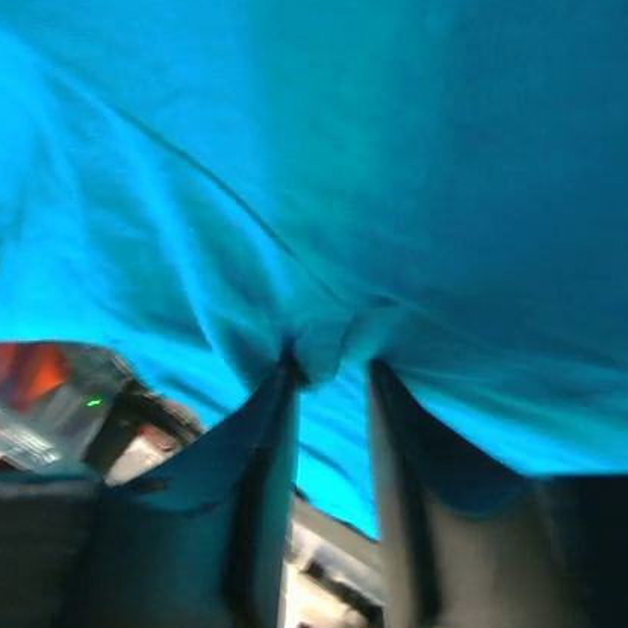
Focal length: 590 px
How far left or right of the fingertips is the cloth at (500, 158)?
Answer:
Right 0.022 m
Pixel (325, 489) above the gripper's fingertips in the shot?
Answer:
No
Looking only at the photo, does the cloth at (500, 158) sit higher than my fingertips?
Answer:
Yes
